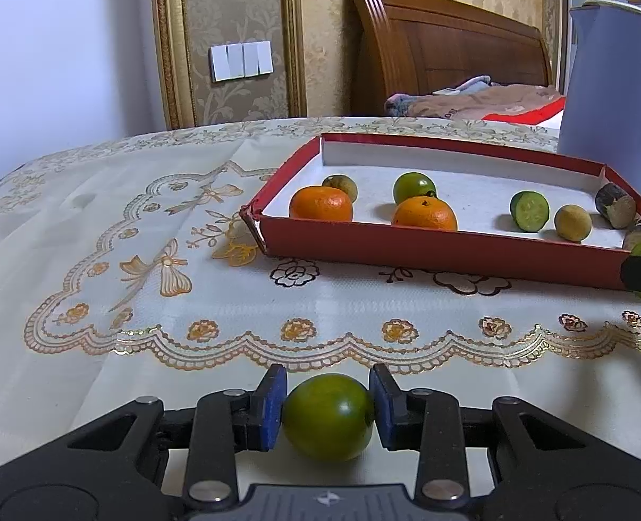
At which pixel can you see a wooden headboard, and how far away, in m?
[448, 47], 1.348 m

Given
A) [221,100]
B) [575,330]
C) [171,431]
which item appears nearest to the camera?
[171,431]

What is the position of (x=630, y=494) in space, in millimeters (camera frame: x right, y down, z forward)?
(54, 40, 44)

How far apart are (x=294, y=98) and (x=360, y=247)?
92.7 centimetres

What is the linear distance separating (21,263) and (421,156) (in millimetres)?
399

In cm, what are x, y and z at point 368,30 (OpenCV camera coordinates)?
(14.4, -71.9, 108.6)

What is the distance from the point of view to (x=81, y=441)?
0.071 metres

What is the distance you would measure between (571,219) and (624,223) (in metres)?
0.085

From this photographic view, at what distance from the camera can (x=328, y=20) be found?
1.066 meters

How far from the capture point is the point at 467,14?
1.421 meters

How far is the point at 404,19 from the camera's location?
1.169 m

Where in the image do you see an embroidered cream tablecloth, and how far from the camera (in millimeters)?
(119, 270), 264 millimeters

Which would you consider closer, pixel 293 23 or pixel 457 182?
pixel 457 182

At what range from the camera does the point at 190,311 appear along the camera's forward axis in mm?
222

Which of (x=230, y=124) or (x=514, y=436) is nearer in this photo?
(x=514, y=436)

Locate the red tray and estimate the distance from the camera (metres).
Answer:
[438,257], 0.239 metres

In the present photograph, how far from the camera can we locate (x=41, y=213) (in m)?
0.368

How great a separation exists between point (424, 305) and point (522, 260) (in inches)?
2.81

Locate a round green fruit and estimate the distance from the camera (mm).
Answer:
(329,427), 119 mm

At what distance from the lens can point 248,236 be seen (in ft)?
0.966

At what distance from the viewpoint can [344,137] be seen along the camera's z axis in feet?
1.307
